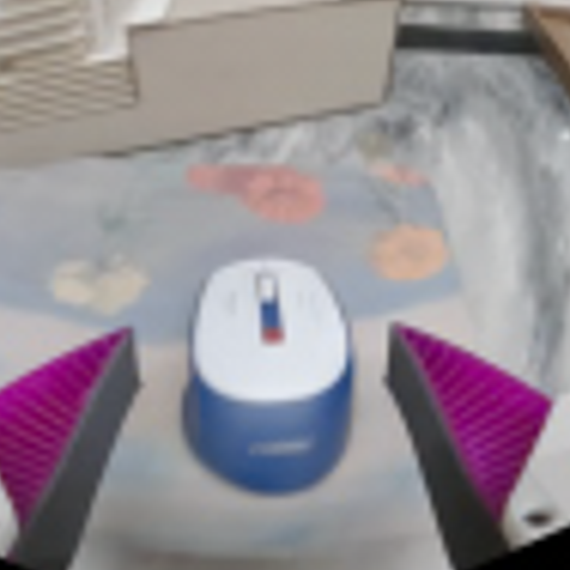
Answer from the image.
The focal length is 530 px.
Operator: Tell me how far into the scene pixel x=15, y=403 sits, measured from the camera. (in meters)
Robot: around 0.114 m
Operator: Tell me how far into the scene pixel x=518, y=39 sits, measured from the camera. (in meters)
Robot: around 0.421 m
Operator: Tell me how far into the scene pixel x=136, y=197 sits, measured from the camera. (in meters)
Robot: around 0.293 m
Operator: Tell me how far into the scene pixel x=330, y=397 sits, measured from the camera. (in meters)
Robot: around 0.191 m
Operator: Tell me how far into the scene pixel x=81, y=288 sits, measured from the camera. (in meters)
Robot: around 0.256 m
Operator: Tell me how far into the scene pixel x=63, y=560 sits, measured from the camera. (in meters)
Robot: around 0.089 m
